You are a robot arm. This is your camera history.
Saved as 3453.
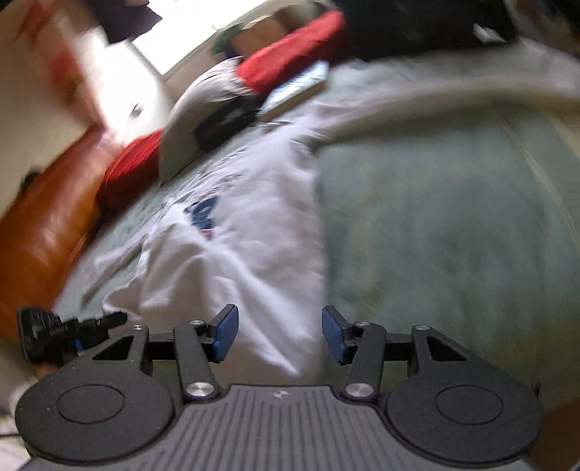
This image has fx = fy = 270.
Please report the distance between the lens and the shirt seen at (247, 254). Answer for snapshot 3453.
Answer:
It's 25.0 cm away.
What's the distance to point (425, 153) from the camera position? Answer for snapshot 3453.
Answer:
Roughly 20.2 cm.
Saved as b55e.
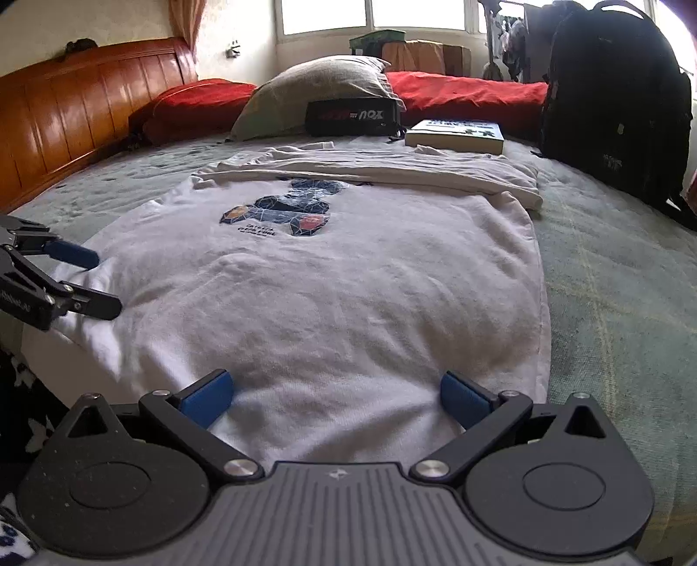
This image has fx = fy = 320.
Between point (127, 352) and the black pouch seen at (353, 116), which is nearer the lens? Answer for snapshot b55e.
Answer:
Point (127, 352) sits closer.
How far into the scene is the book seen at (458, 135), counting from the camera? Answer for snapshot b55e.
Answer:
Looks like 49.8 cm.
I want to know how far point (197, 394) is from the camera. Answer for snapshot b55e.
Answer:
Around 10.1 cm.
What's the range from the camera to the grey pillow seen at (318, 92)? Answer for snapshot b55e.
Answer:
It's roughly 66.2 cm from the lens.
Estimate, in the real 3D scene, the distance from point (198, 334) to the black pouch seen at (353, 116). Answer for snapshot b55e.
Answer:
The distance is about 62.7 cm.
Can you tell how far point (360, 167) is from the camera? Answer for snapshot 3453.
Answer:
About 24.0 cm from the camera.
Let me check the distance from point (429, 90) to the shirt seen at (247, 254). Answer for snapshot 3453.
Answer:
approx 28.1 cm
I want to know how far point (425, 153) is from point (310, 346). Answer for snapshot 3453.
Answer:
It comes to 18.5 cm.
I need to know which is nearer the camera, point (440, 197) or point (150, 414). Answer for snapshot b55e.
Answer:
It looks like point (150, 414) is nearer.
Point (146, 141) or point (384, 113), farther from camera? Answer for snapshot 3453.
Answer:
I'd go with point (146, 141).
